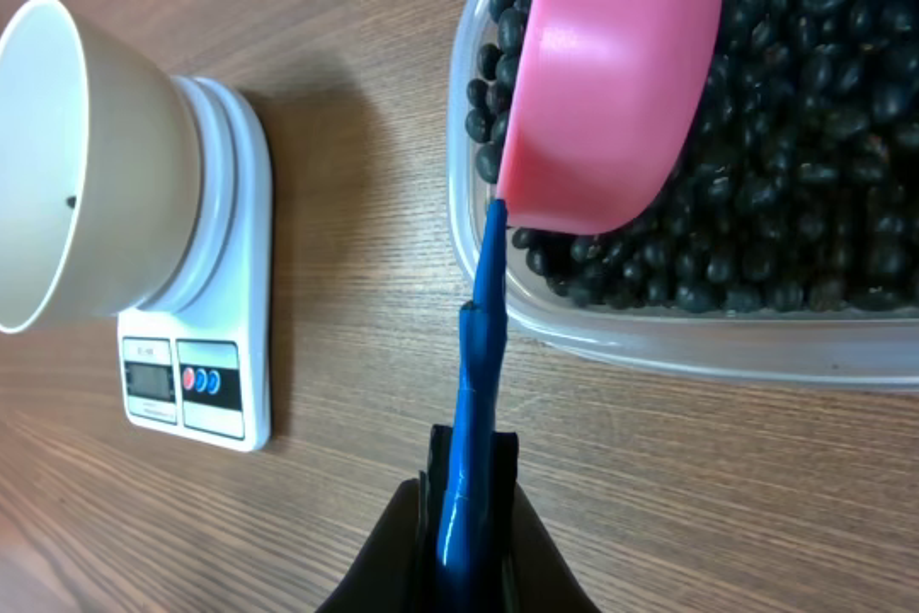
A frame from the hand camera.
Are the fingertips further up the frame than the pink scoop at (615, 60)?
No.
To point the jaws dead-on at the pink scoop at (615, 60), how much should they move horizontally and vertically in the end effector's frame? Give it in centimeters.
It's 3 cm to the right and 7 cm up in the gripper's frame.
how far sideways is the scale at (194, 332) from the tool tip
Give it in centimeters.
Roughly 16 cm to the left.
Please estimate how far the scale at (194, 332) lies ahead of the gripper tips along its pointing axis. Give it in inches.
Close to 8 in.
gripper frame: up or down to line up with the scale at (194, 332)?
In the tool frame, pointing straight at the scale at (194, 332) requires the gripper to move down.
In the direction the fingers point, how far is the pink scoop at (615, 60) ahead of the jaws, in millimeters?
45 mm.
